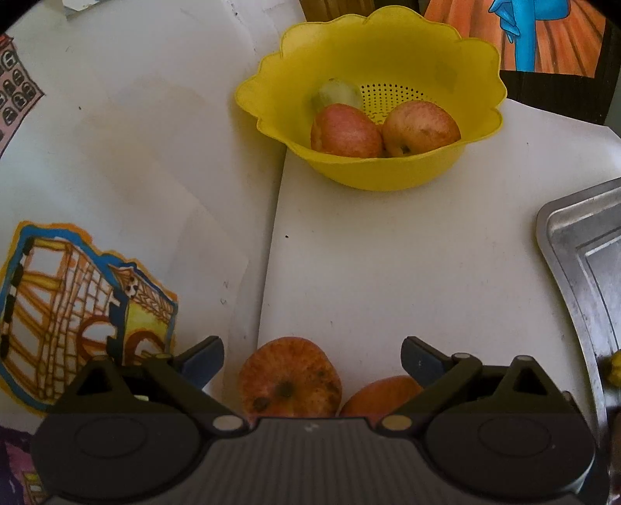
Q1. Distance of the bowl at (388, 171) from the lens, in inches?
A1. Approximately 7.4 inches.

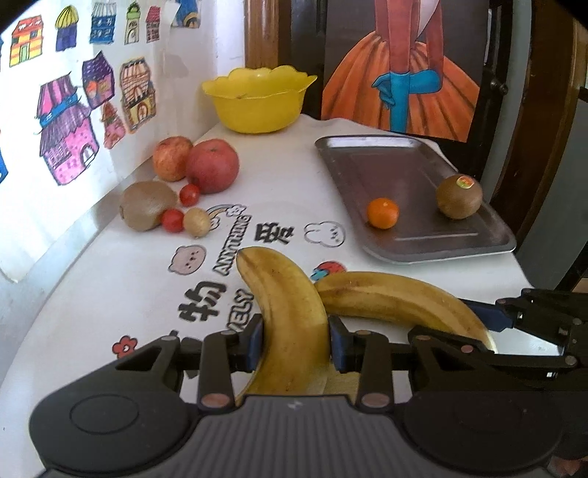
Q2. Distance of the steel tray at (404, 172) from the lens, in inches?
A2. Approximately 14.6 inches.

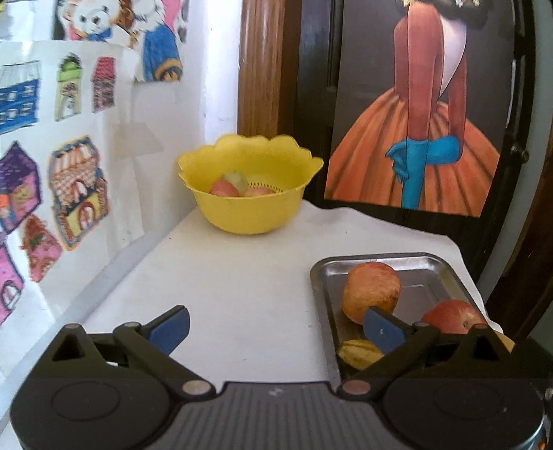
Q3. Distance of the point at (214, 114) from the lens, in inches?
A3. Approximately 19.3 inches.

